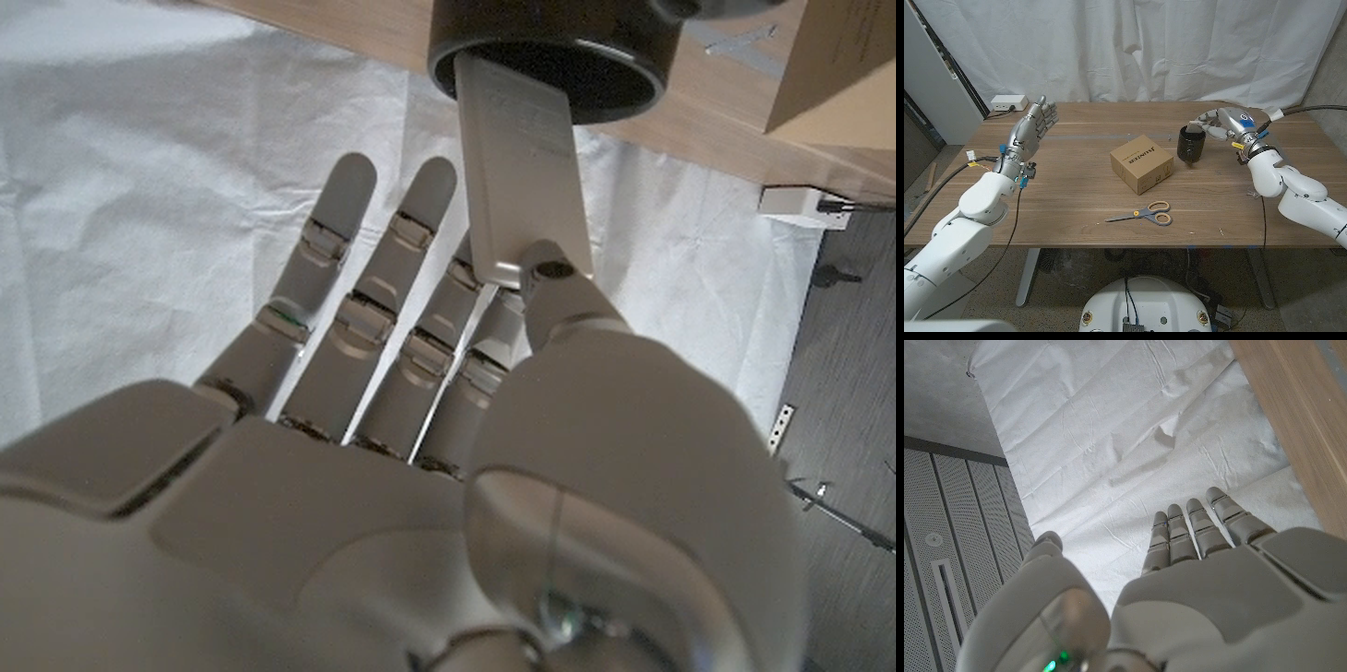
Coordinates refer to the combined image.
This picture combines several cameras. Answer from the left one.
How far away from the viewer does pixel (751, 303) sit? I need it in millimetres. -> approx. 866 millimetres
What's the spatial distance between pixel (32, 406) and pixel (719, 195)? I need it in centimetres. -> approx. 103.4 centimetres
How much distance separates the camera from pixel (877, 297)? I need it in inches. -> approx. 66.6 inches
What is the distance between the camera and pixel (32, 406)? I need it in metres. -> approx. 0.432 metres
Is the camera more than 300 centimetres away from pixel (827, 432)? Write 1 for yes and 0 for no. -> 0
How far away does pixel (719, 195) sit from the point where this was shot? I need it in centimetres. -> approx. 76.0 centimetres
